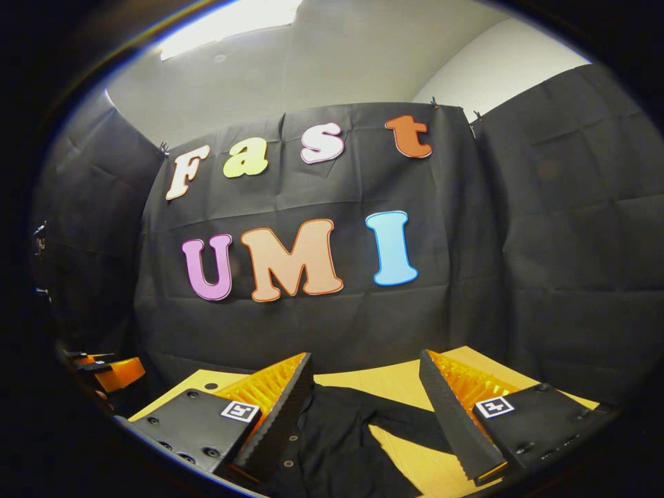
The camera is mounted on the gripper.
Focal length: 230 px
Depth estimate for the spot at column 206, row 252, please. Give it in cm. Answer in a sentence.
The spot at column 206, row 252 appears at a camera distance of 87 cm.

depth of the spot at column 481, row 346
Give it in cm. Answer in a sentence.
From the lens, the spot at column 481, row 346 is about 75 cm away.

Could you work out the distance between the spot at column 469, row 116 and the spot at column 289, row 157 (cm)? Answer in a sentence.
The distance separating the spot at column 469, row 116 and the spot at column 289, row 157 is roughly 113 cm.

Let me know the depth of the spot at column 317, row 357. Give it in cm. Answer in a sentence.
In camera coordinates, the spot at column 317, row 357 has a depth of 80 cm.

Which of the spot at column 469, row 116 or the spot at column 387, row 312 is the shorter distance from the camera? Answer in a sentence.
Of the spot at column 469, row 116 and the spot at column 387, row 312, the one in front from the camera's view is the spot at column 387, row 312.

